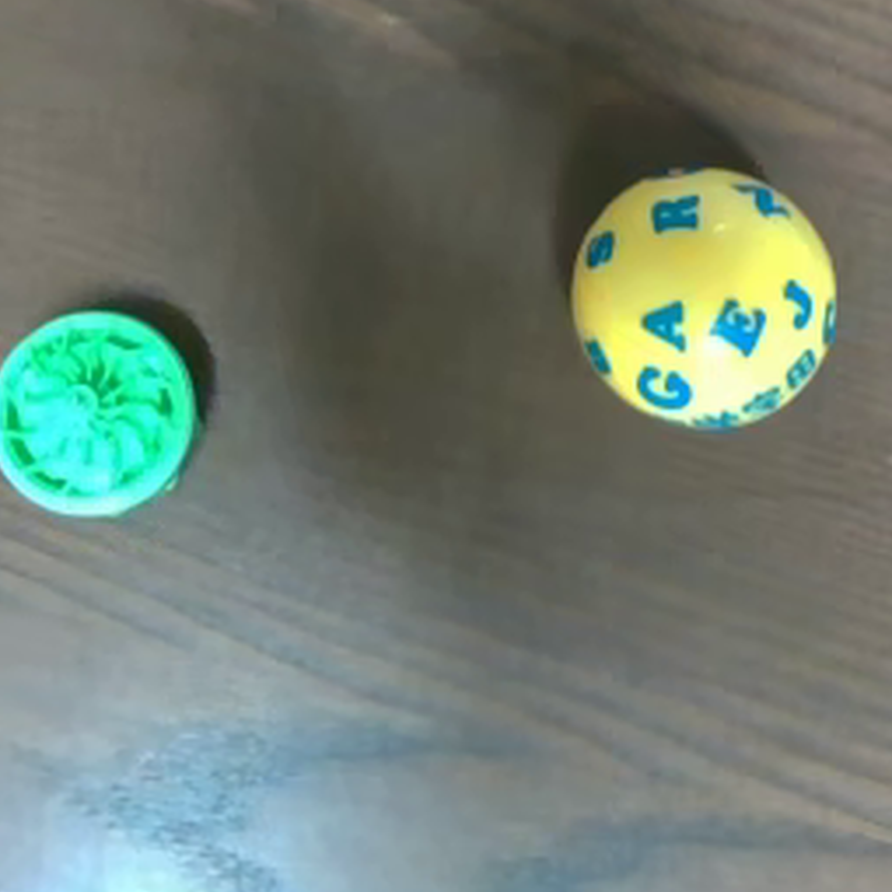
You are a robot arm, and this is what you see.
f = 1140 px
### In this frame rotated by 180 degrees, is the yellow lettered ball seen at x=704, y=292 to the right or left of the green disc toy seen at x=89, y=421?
Left

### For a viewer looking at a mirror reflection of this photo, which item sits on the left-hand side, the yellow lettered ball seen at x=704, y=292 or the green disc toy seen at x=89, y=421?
The yellow lettered ball

